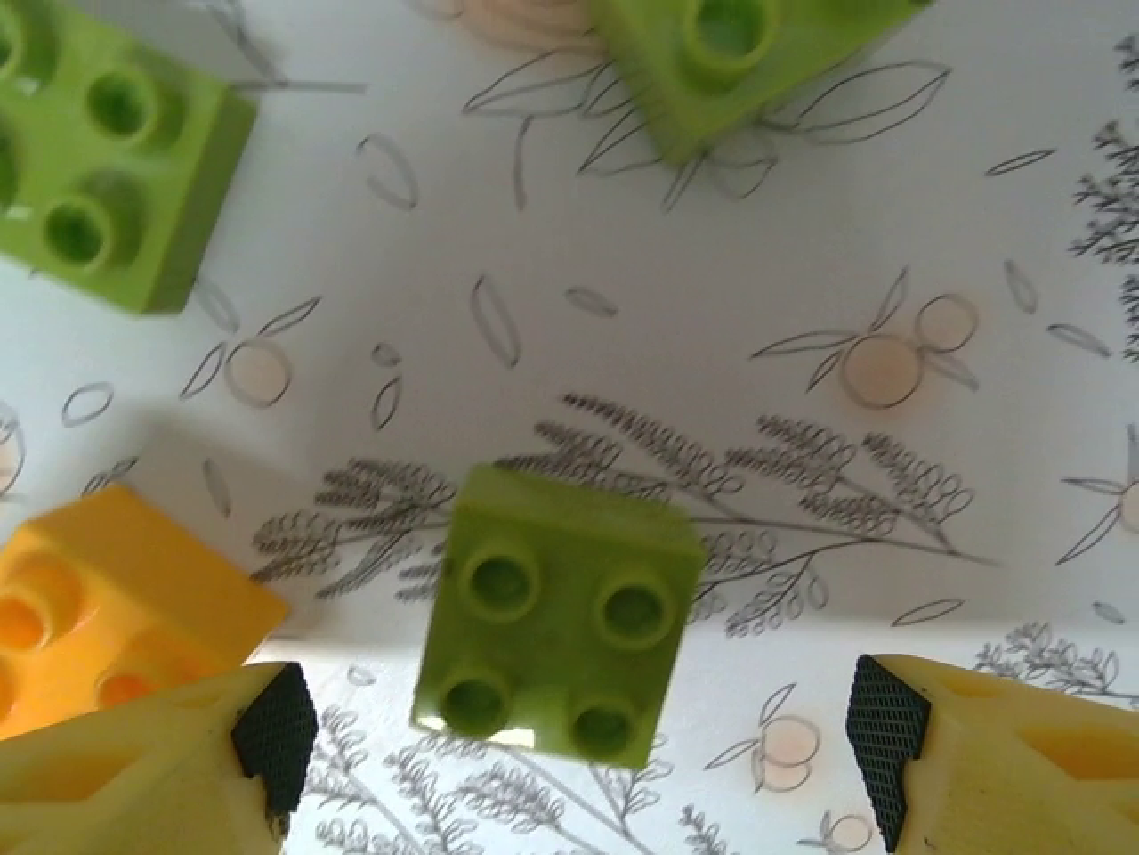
Assuming the lime-green brick seen at <566, 586> stays put, should the small lime brick seen at <702, 63> be carried down or up in the picture to reach it?
A: down
B: up
A

Could you check if the orange brick seen at <120, 606> is to the left or right of the lime-green brick seen at <566, 586> in this image?
A: right
B: left
B

Does the lime-green brick seen at <566, 586> have a width smaller than 10 mm?
A: Yes
B: No
B

Which way must the orange brick seen at <120, 606> move to reach the small lime brick seen at <702, 63>, left or right?
A: right
B: left
A

